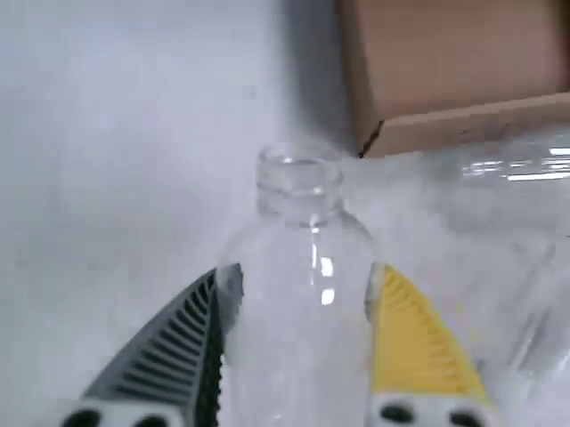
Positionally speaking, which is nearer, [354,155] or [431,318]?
[431,318]

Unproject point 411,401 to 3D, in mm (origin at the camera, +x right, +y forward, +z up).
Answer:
(23, 75, -35)

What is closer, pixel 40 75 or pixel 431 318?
pixel 431 318

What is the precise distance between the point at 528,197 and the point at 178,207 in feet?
0.64

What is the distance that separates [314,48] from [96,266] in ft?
0.58

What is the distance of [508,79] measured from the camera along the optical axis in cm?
23.3

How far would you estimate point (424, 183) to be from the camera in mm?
227

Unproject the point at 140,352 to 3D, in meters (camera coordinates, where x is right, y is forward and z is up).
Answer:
(-0.032, 0.089, -0.031)

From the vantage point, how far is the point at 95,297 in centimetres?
22.0

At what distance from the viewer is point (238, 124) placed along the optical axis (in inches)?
9.12

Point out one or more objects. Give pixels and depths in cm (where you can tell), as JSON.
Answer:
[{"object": "cardboard box", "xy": [454, 71], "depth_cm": 23.3}, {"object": "bottle", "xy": [303, 222]}]

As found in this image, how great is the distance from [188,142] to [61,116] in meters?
0.07

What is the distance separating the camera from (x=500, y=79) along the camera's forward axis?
233 mm

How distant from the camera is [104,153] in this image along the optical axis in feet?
0.75

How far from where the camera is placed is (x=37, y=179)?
0.748ft

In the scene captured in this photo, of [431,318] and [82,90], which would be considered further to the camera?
[82,90]

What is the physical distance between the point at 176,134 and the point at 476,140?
0.17 metres

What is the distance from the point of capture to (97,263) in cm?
22.3
